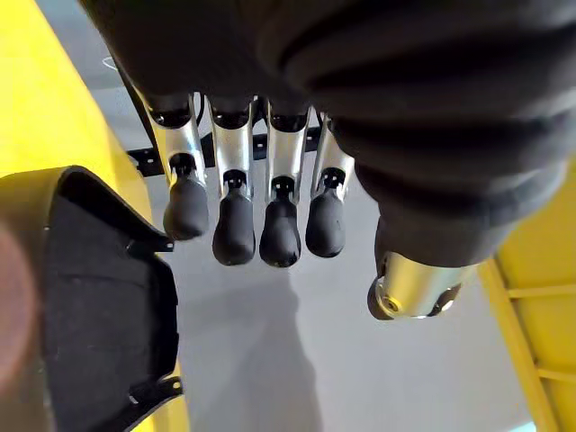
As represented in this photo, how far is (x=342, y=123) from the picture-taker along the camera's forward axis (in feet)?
0.210

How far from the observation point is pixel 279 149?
127 mm

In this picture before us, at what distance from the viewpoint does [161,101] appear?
94 mm

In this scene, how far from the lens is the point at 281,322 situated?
75.0 cm

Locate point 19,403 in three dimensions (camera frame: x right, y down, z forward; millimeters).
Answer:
(-114, 74, 108)

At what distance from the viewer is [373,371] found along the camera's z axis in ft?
2.538

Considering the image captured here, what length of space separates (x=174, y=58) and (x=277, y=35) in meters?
0.030

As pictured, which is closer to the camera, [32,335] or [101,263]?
[32,335]

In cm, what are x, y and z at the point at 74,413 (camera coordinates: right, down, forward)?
(-12.7, 10.9, 15.4)

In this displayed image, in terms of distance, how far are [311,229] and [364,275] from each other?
0.767 metres

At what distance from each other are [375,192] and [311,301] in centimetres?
75.3

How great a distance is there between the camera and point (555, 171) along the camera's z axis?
0.169 feet

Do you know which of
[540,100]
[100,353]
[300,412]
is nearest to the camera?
[540,100]

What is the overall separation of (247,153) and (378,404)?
0.859 m

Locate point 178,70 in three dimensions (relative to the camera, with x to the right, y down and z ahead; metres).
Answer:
(-0.030, -0.041, 0.071)

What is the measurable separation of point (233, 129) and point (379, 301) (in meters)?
0.099

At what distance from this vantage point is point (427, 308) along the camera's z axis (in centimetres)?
8.9

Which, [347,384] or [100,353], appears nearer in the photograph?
[100,353]

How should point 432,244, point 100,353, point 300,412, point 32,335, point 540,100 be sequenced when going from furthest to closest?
point 300,412
point 100,353
point 32,335
point 432,244
point 540,100

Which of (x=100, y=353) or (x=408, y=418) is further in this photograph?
(x=408, y=418)

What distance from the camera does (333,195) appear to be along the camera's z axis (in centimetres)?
12.8

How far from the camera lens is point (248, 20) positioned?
0.053 m

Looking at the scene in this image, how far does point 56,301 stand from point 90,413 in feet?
0.255
